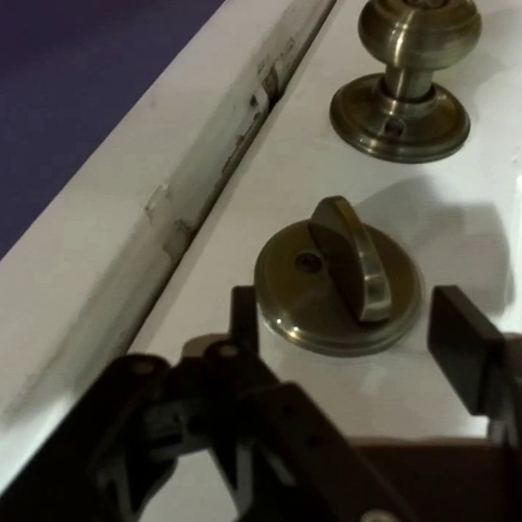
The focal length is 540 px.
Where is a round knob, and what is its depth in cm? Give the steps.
Location: (421, 22)
Opposite edges: (358, 29), (480, 29)
Apparent size = 480 − 358 = 122 px
Actual size ≈ 5.2 cm
Depth = focal length × actual size / apparent size = 540 × 5.2 / 122 = 23.0 cm
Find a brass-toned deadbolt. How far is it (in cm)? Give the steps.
Location: (339, 287)
Opposite edges: (275, 235), (397, 340)
Apparent size = √((397 − 275)² + (340 − 235)²) = 161 px
Actual size ≈ 6.2 cm
Depth = focal length × actual size / apparent size = 540 × 6.2 / 161 = 20.8 cm
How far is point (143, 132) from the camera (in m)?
0.240
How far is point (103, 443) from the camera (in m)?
0.094
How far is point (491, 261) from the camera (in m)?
0.226
